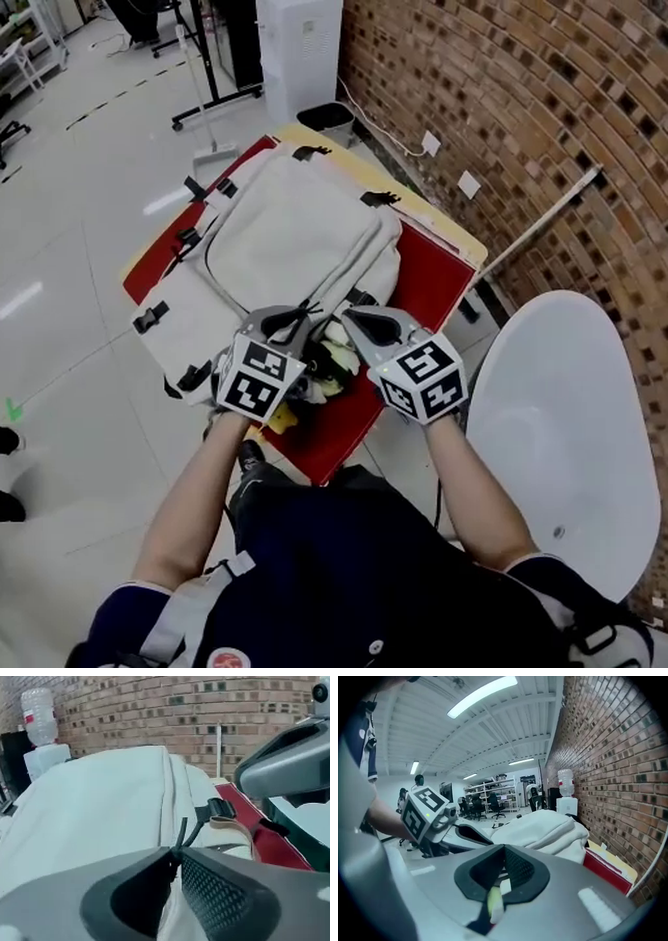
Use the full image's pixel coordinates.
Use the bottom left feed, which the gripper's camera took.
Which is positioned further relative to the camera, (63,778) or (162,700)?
(162,700)

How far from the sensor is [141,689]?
0.772m

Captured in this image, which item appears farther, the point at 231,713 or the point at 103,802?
the point at 231,713

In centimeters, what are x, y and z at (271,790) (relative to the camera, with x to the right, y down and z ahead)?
(7.3, -0.9, 9.5)

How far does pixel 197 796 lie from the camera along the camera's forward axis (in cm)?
21.1

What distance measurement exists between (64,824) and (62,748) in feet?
3.908

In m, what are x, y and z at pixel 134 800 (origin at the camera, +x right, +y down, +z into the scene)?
(-0.037, -0.010, 0.190)

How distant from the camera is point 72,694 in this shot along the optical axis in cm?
93.7

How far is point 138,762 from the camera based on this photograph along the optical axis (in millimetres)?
227

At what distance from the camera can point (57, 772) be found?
0.266m

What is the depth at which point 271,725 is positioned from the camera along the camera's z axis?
65.8cm

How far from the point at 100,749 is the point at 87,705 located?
1.168ft

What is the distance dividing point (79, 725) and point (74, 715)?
0.096 meters

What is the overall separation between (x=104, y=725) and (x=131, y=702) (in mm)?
289

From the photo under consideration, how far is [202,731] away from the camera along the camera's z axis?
81.0 centimetres

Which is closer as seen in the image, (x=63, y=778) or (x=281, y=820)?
(x=63, y=778)

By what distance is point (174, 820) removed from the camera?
181 mm
